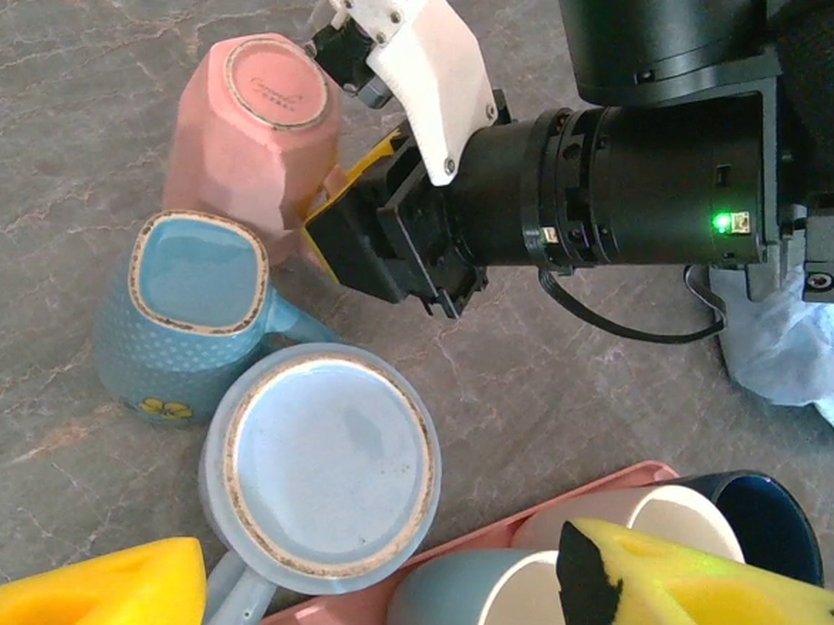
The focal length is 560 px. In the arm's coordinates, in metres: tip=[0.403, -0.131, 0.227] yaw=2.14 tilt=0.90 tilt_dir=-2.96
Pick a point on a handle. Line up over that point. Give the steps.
Handle: at (239, 593)
Where the gripper would land: (231, 551)
Gap right in the image: about 0.007 m
Gap up in the image: about -0.015 m
Image right, in the arm's axes = (cos(yaw), sin(yaw)) = (cos(2.14), sin(2.14)) = (-0.539, 0.842)
Image up, in the arm's axes = (-sin(yaw), cos(yaw)) = (-0.842, -0.539)
Move = gap right * image right + gap up * image up = 0.007 * (-0.539, 0.842) + (-0.015) * (-0.842, -0.539) = (0.009, 0.014) m
Target = tip + move = (0.403, -0.131) + (0.009, 0.014) = (0.412, -0.117) m
Distance to move = sqrt(0.009^2 + 0.014^2) = 0.017 m
Lined up to begin with (within 0.02 m)? 0.017 < 0.02, so yes
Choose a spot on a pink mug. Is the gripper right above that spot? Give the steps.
Pink mug: at (255, 149)
Where the gripper would land: (231, 551)
Gap right in the image: about -0.009 m (as if seen from straight overhead; perspective puts the point's pixel right of the landing spot)
Gap up in the image: about 0.159 m
Image right, in the arm's axes = (cos(yaw), sin(yaw)) = (cos(2.14), sin(2.14)) = (-0.539, 0.842)
Image up, in the arm's axes = (-sin(yaw), cos(yaw)) = (-0.842, -0.539)
Move = gap right * image right + gap up * image up = -0.009 * (-0.539, 0.842) + 0.159 * (-0.842, -0.539) = (-0.129, -0.093) m
Target = tip + move = (0.403, -0.131) + (-0.129, -0.093) = (0.274, -0.224) m
Distance to move = sqrt((-0.129)^2 + (-0.093)^2) = 0.159 m
Lined up (within 0.02 m)? 0.159 >= 0.02, so no
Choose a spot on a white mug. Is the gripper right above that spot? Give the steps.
White mug: at (678, 514)
Where the gripper would land: (231, 551)
Gap right in the image: about 0.217 m
Gap up in the image: about 0.017 m
Image right, in the arm's axes = (cos(yaw), sin(yaw)) = (cos(2.14), sin(2.14)) = (-0.539, 0.842)
Image up, in the arm's axes = (-sin(yaw), cos(yaw)) = (-0.842, -0.539)
Move = gap right * image right + gap up * image up = 0.217 * (-0.539, 0.842) + 0.017 * (-0.842, -0.539) = (-0.131, 0.174) m
Target = tip + move = (0.403, -0.131) + (-0.131, 0.174) = (0.272, 0.043) m
Distance to move = sqrt((-0.131)^2 + 0.174^2) = 0.218 m
Lined up (within 0.02 m)? 0.218 >= 0.02, so no
